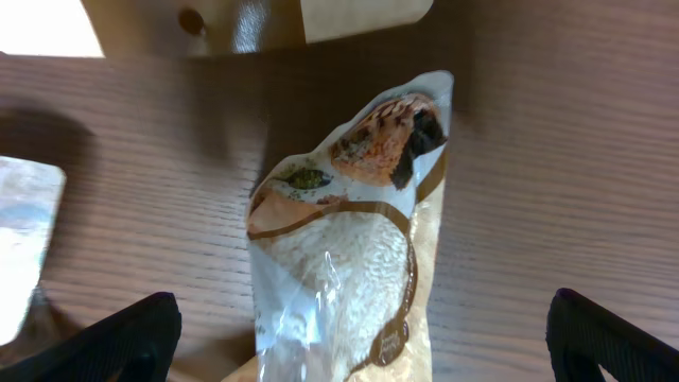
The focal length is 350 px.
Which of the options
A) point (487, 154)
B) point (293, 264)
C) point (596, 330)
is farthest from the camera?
point (487, 154)

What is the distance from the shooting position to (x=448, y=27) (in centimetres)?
13.1

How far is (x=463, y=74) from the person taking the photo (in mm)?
136

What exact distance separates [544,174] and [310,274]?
0.114m

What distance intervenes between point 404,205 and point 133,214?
117 millimetres

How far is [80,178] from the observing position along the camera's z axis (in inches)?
5.67

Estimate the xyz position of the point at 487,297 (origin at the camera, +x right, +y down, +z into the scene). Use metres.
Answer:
(0.071, 0.052, 0.168)

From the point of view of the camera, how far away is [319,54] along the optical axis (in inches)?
5.23

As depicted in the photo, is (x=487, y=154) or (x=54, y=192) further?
(x=487, y=154)

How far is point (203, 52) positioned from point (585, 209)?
171 millimetres

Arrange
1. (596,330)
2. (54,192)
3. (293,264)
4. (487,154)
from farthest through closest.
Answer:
(487,154), (54,192), (293,264), (596,330)

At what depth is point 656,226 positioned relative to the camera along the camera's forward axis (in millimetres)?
159

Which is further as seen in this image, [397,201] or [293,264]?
[397,201]

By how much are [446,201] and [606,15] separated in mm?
94

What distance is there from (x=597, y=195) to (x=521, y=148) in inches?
1.75

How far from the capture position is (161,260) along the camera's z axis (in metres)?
0.157

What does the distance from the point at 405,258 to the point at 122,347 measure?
0.098 meters

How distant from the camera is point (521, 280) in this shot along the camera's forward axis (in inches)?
6.52

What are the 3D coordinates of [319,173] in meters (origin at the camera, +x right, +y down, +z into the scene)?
(-0.007, -0.006, 0.107)

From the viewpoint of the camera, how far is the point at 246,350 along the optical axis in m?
0.174

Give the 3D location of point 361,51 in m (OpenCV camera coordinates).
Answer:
(0.007, -0.054, 0.133)

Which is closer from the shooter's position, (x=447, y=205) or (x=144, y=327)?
(x=144, y=327)

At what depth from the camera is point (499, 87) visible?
13.8 cm
